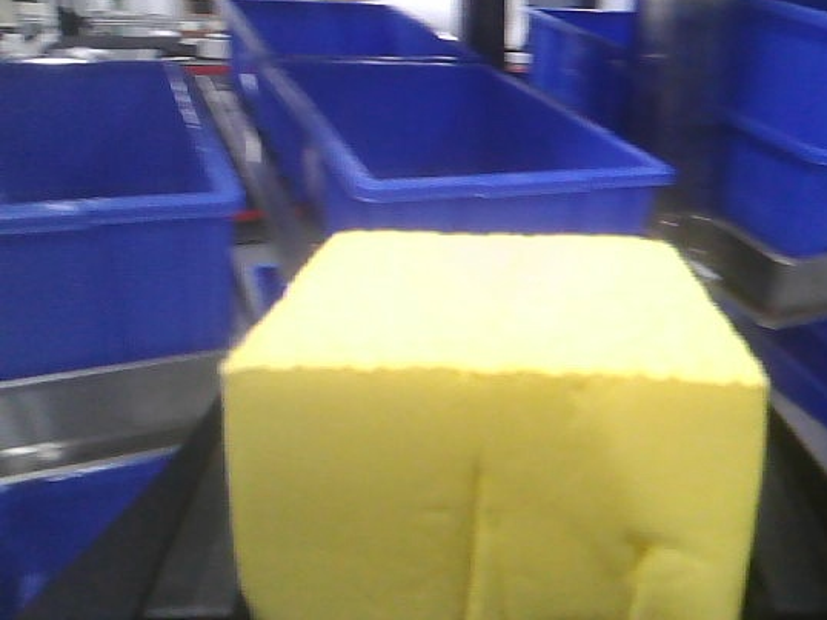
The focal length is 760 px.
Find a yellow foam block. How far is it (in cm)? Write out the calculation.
Pixel: (483, 426)
Edges: (226, 426), (763, 426)
Span in pixels = 763 - 226 = 537 px
Physical span: about 5.3 cm
Distance = focal length * physical span / span in pixels = 760 * 5.3 / 537 = 7.5 cm
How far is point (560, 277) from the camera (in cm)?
9.6
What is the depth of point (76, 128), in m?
1.062
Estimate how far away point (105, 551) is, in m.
0.082
